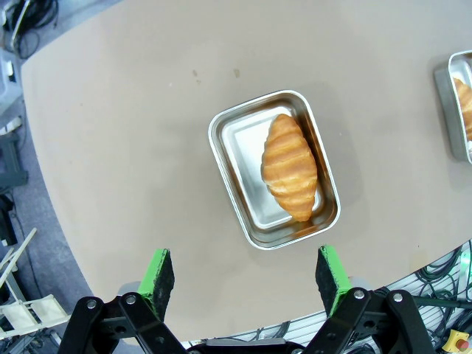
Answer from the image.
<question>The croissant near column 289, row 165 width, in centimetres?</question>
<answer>About 7.0 cm, judging by the image.</answer>
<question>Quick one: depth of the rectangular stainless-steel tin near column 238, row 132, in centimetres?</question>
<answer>36.4 cm or so.</answer>
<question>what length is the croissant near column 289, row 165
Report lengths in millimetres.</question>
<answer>Best guess, 127 mm.</answer>
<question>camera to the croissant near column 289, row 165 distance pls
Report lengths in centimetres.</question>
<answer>Roughly 32.8 cm.</answer>
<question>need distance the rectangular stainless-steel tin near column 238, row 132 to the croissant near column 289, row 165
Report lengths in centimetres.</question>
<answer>My estimate is 8.7 cm.</answer>
